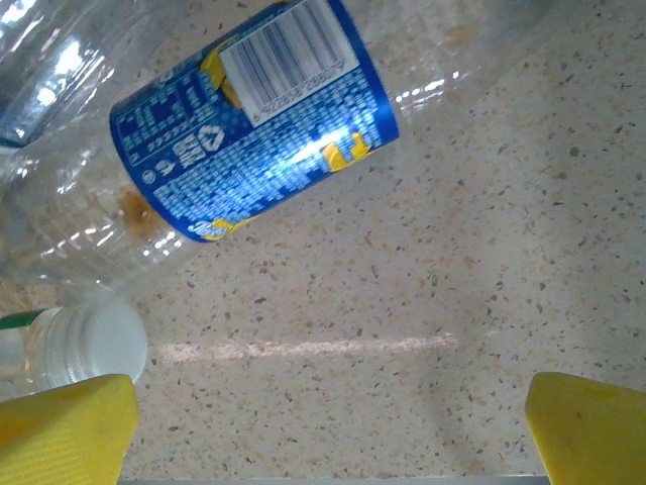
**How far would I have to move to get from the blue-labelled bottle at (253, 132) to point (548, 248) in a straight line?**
Approximately 13.3 cm

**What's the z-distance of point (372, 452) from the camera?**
Approximately 19.5 cm

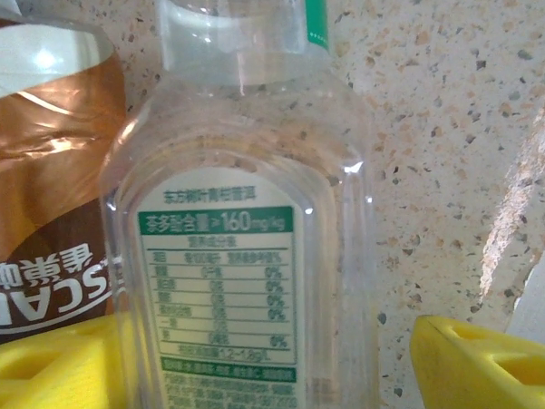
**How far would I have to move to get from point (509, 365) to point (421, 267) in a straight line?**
Approximately 4.1 cm

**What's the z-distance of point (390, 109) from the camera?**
Approximately 10.4 cm

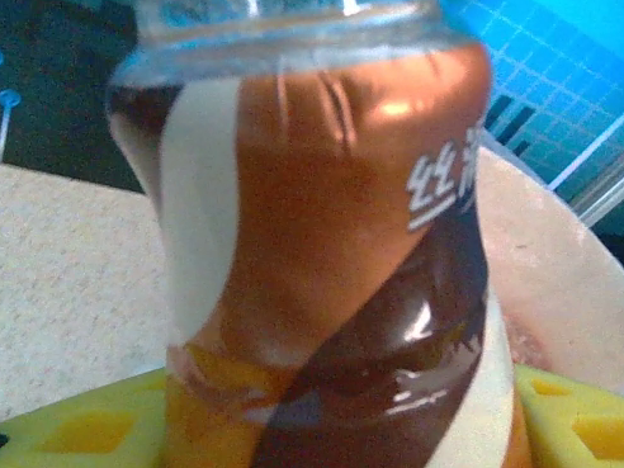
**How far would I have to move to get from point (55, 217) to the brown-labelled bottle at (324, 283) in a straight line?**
Approximately 55.0 cm

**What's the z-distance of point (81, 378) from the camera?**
Approximately 44.3 cm

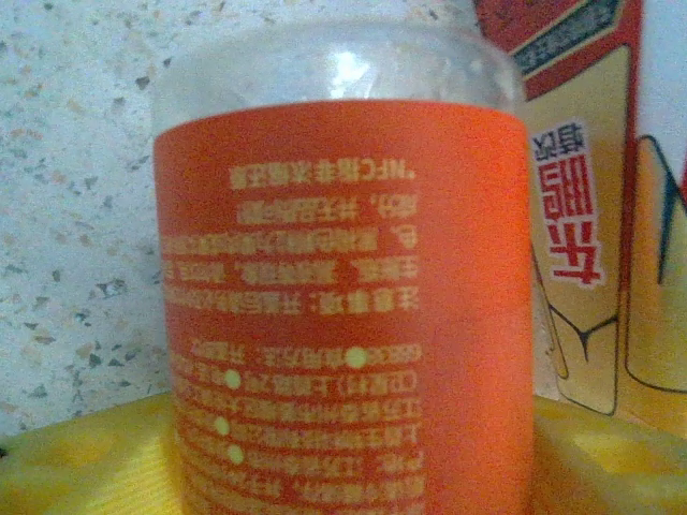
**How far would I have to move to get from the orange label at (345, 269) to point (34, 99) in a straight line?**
Approximately 8.2 cm

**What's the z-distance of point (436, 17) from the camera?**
Approximately 11.3 cm

